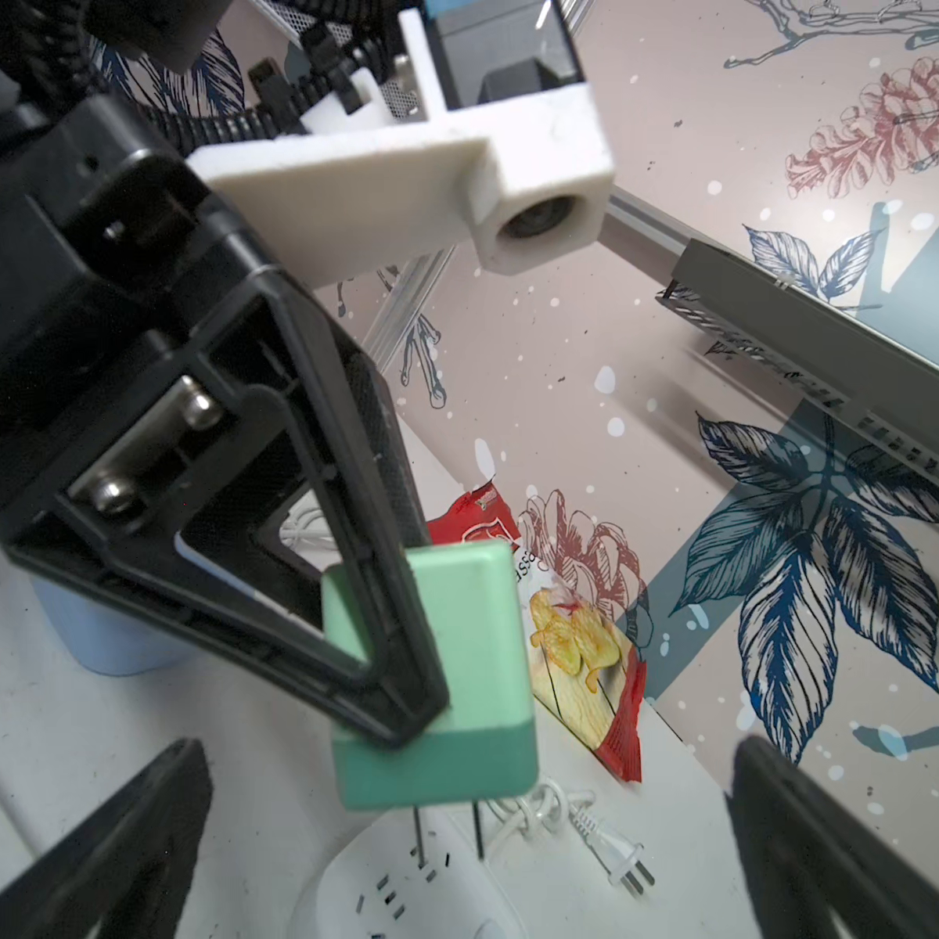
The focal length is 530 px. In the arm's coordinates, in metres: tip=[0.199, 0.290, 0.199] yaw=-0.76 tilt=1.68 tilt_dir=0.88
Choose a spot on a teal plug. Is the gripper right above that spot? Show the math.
Teal plug: pixel (474, 757)
Spot straight below the gripper: (437, 793)
Gap right in the image ≈ 0.004 m
Gap up in the image ≈ 0.005 m
Image right, in the arm's axes = (cos(yaw), sin(yaw)) = (cos(-0.76), sin(-0.76)) = (0.725, -0.689)
Image up, in the arm's axes = (-sin(yaw), cos(yaw)) = (0.689, 0.725)
Move = gap right × image right + gap up × image up = 0.004 × (0.725, -0.689) + 0.005 × (0.689, 0.725) = (0.006, 0.001) m
New position = tip + move = (0.199, 0.290) + (0.006, 0.001) = (0.205, 0.291) m
Distance to move = √(0.006² + 0.001²) = 0.006 m
Lined up (within 0.02 m)? 0.006 < 0.02, so yes
